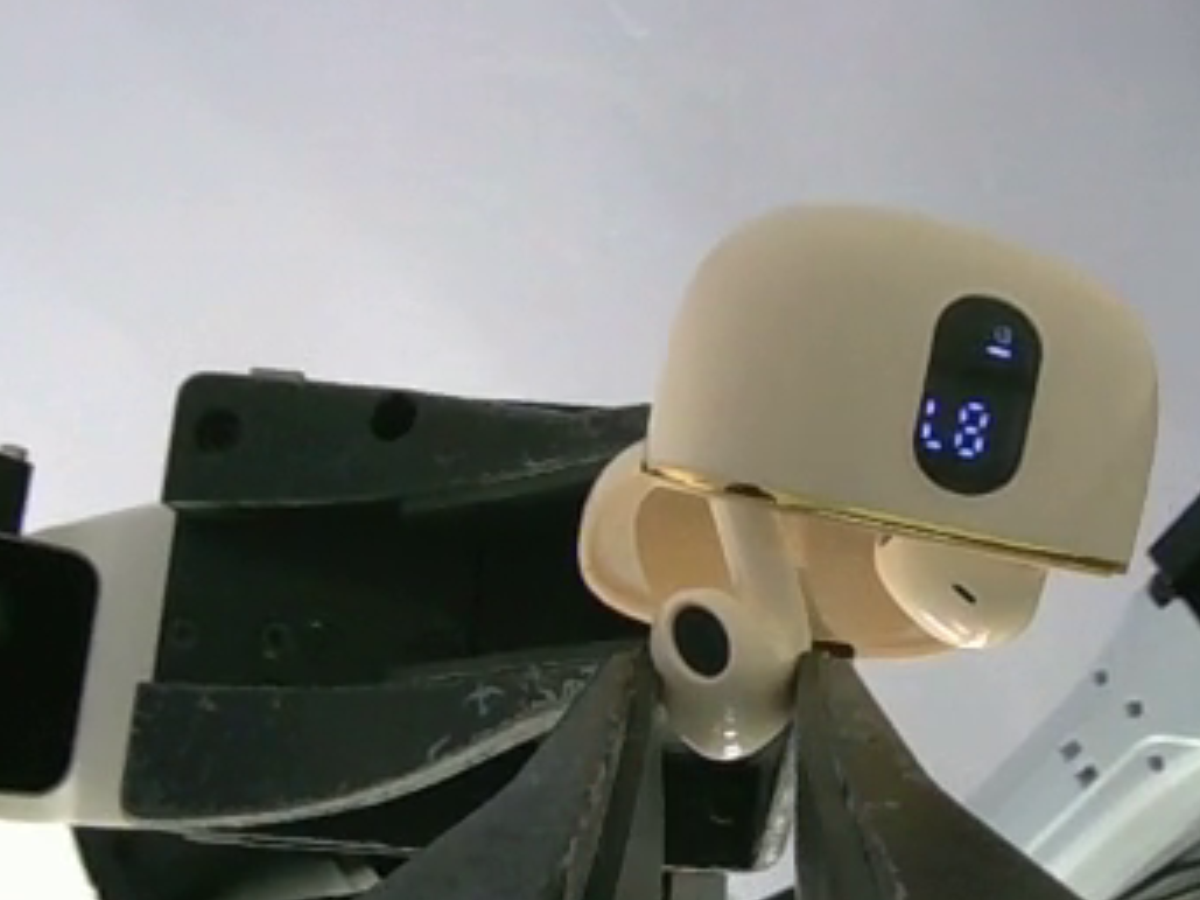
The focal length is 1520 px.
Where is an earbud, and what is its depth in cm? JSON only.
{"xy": [967, 593], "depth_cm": 15.0}
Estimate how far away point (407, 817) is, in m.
0.23
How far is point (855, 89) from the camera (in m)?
0.74
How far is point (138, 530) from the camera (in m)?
0.25
